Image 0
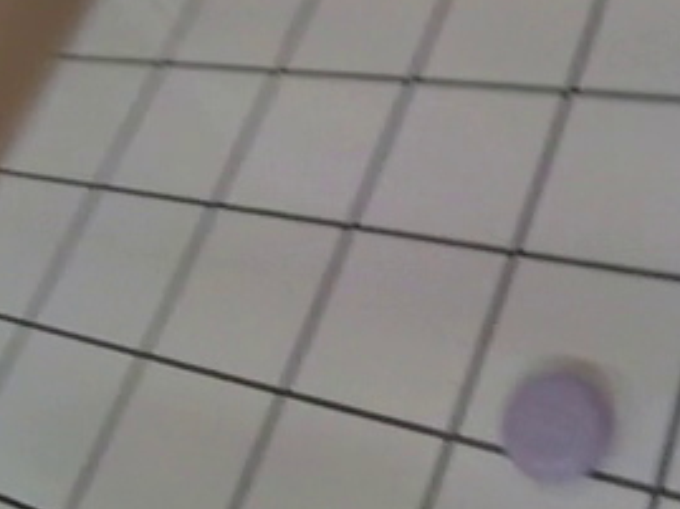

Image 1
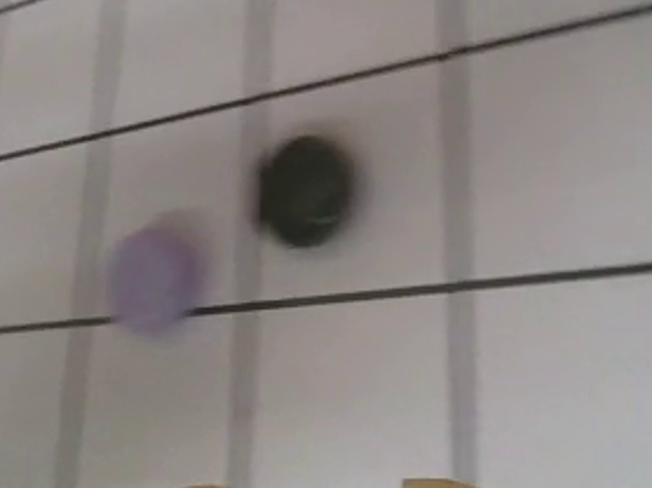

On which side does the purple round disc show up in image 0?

right

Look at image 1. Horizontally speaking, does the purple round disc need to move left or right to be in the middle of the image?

right

